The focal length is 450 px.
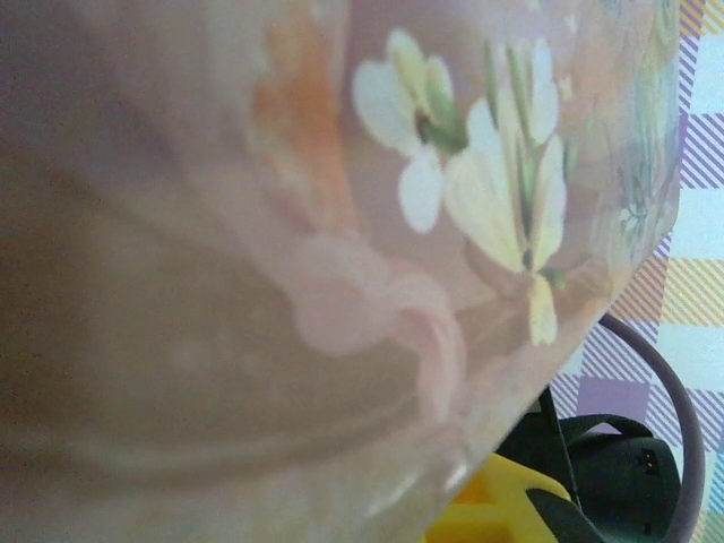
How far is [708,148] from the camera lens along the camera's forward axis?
21.02 inches

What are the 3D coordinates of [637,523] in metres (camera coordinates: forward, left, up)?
(0.203, -0.130, -0.116)

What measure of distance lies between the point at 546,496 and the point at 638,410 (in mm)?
682

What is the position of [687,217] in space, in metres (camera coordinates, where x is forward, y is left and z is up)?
(0.554, -0.418, 0.070)

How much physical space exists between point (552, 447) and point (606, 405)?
55.2 cm

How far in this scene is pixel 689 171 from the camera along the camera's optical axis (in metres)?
0.54

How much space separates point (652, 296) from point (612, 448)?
45.9 centimetres

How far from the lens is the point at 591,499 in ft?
0.68

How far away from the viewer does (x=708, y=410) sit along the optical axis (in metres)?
0.59

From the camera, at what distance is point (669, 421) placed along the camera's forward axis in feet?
1.98

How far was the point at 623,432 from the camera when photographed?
22.2 centimetres

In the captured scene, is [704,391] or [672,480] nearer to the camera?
[672,480]

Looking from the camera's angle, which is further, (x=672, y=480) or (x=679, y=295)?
(x=679, y=295)

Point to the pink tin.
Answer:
[339, 283]

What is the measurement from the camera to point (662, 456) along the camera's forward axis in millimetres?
209

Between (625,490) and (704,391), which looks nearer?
(625,490)

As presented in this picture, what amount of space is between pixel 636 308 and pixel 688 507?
1.484ft

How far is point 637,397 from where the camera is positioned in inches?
24.02
